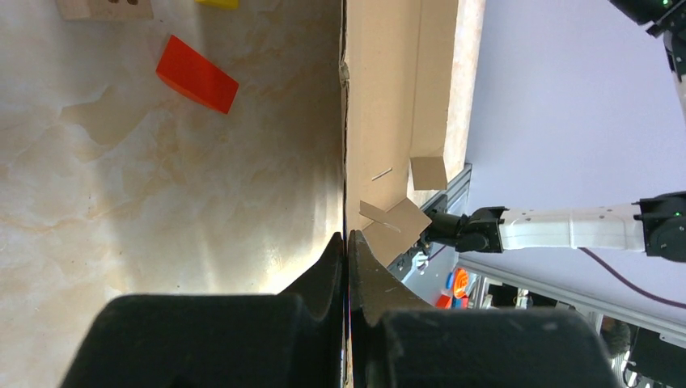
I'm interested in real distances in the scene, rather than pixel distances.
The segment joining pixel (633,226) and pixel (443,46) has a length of 369 millimeters.
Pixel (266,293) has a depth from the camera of 342 millimeters.
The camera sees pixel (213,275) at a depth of 280 millimeters.
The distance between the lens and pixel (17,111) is 161 millimeters.
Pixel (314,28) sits 316 millimeters from the camera.
